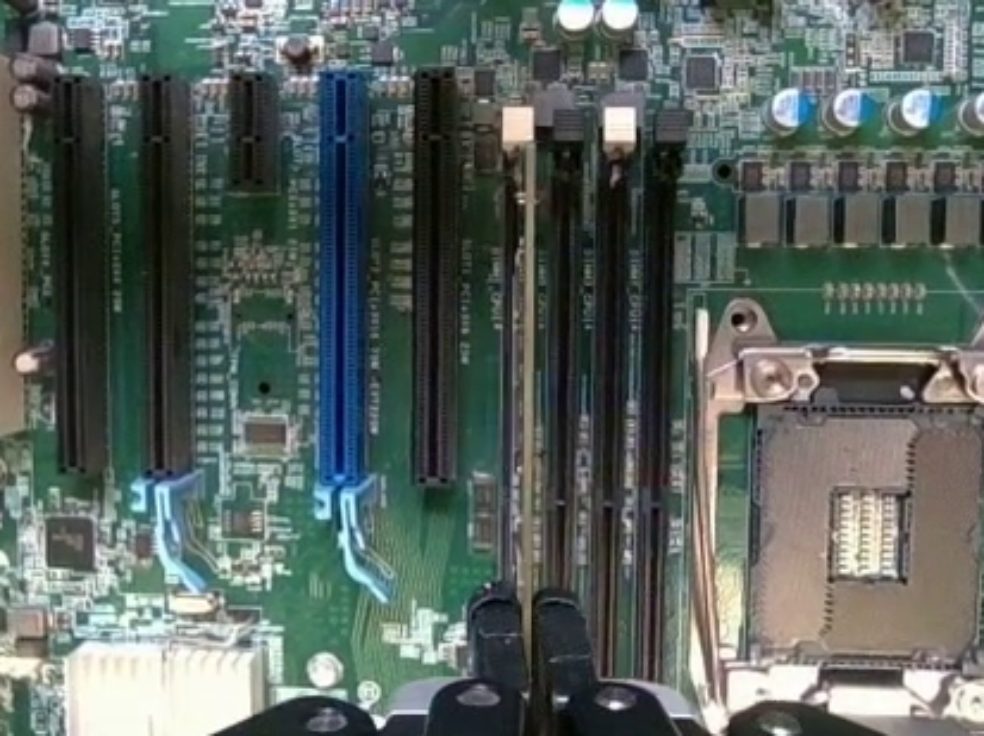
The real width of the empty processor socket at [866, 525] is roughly 4.9 centimeters.
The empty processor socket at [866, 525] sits 20.5 centimeters from the camera.
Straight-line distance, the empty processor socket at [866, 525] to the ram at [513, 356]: 8.6 centimeters.
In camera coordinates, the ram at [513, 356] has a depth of 20.9 centimeters.
